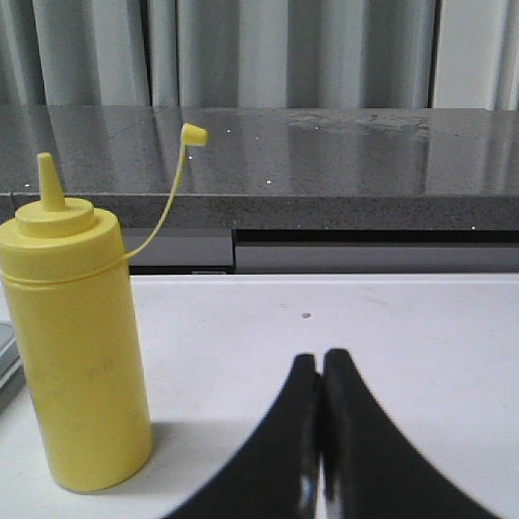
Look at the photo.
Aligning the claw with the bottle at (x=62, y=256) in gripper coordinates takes 132 mm left and 27 mm down.
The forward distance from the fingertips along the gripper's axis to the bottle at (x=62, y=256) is 149 mm.
